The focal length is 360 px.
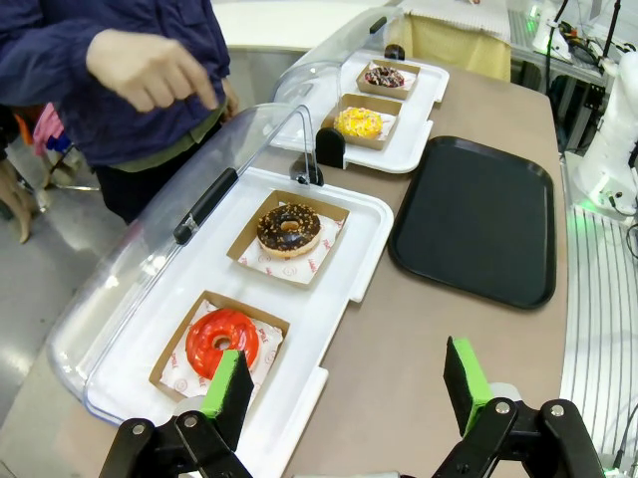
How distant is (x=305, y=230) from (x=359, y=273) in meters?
0.101

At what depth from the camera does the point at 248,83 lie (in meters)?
1.251

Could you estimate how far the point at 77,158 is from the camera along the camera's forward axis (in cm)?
214.0

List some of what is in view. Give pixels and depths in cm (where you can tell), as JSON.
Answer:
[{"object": "black tray", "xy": [477, 218], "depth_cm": 54.8}, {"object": "red donut", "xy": [220, 342]}]

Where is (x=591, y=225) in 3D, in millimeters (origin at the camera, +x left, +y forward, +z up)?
(-634, 671, 44)

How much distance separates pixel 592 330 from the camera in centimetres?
51.9

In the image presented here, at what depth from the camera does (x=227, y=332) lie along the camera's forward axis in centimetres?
41.5

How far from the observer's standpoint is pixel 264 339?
1.379 ft

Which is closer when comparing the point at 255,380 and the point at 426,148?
the point at 255,380

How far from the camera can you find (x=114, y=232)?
1.819 m

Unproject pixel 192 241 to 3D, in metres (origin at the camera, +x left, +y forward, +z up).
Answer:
(0.201, 0.554, 0.005)

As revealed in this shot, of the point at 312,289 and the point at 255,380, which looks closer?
the point at 255,380

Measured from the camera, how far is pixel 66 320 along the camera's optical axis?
0.916 feet

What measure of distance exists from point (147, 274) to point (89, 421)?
27.7cm

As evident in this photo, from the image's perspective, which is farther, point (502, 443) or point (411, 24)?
point (411, 24)

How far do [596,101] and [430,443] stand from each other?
5.048 feet

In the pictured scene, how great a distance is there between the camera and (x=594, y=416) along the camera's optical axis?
1.392 ft

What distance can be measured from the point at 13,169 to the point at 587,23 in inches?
128.52
